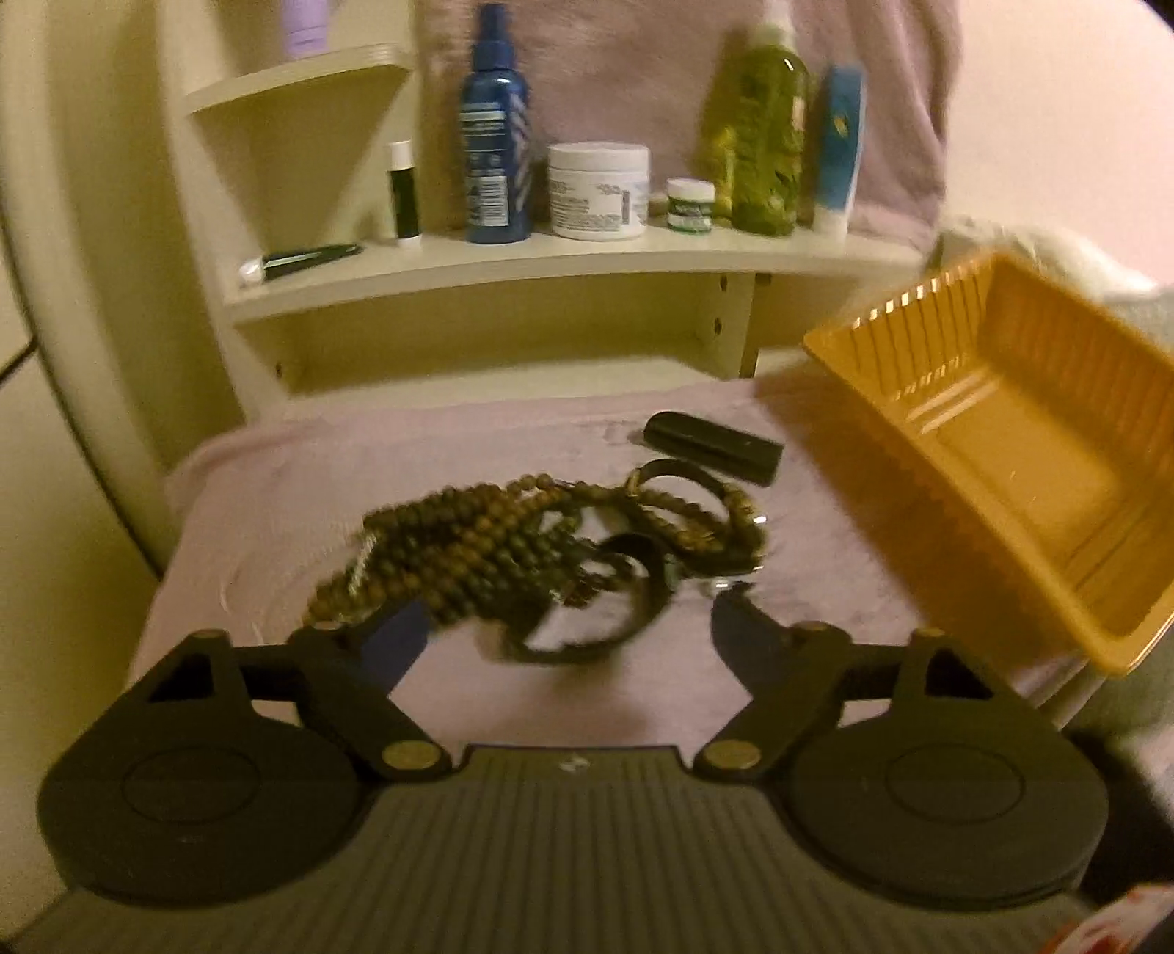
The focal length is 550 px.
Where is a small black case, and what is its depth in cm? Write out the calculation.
Position in the image: (712, 445)
Edges: (646, 422), (777, 467)
Span in the image = sqrt((777 - 646)^2 + (467 - 422)^2) = 139 px
Physical span: about 7.3 cm
Distance = focal length * physical span / span in the image = 550 * 7.3 / 139 = 28.9 cm
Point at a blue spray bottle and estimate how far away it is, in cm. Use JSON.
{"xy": [496, 133], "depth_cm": 26.4}
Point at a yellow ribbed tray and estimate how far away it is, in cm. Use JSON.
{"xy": [1028, 456], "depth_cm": 24.8}
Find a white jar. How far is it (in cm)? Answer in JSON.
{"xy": [599, 191], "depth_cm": 28.7}
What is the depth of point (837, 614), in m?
0.206
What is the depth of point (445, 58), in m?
0.263
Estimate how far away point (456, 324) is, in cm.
38.8
